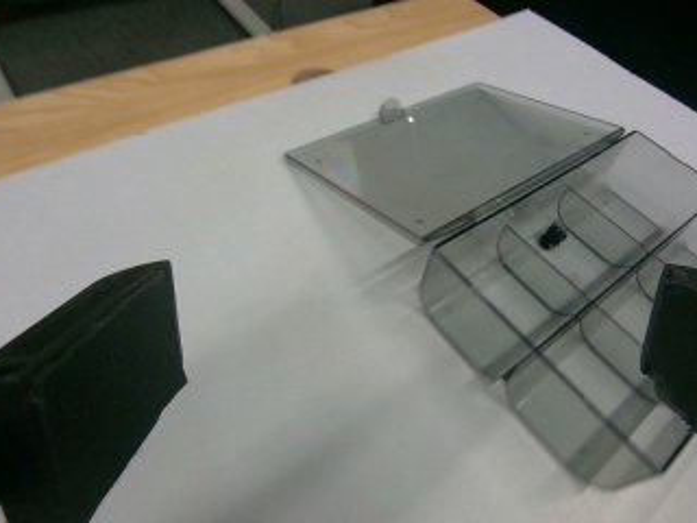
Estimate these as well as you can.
1. From the camera, how far is the spot at pixel (282, 149)? Roughly is fine.
approx. 309 mm
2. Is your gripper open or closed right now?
My gripper is open.
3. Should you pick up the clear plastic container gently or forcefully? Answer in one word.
Gently
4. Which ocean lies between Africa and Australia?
The Indian Ocean lies between Africa and Australia.
5. What distance is the box seen at (578, 295) from the camera at? Roughly is fine.
approx. 240 mm
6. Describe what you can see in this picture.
A transparent grey plastic box with dividers and its lid open sits on a white surface, with a small black object inside it and dark gripper fingers at the left and right edges.
